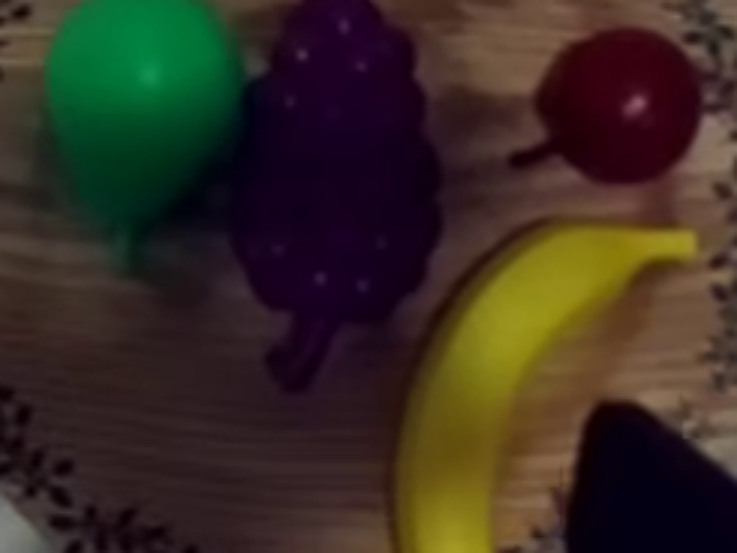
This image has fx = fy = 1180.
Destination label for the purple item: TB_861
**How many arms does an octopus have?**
Eight arms

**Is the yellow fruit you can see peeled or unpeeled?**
Unpeeled

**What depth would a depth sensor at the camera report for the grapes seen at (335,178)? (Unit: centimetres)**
33.6 centimetres

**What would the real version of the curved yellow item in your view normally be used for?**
It would normally be peeled and eaten as a snack.

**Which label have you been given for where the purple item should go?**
The purple item should go to TB_861.

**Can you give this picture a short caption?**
Toy fruit on a wood-patterned surface

